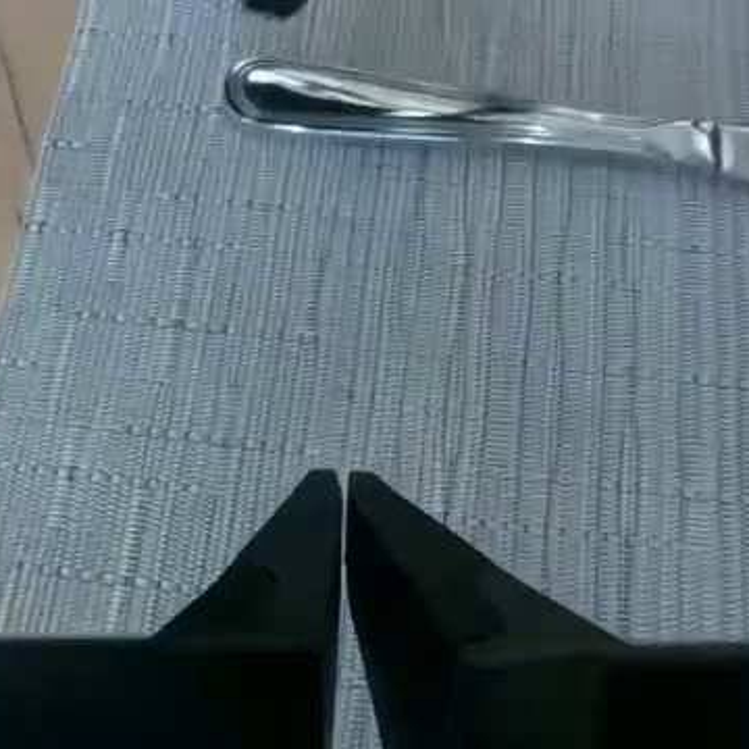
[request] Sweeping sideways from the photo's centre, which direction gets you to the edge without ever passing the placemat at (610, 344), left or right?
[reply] left
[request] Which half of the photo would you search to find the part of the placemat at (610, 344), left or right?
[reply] right
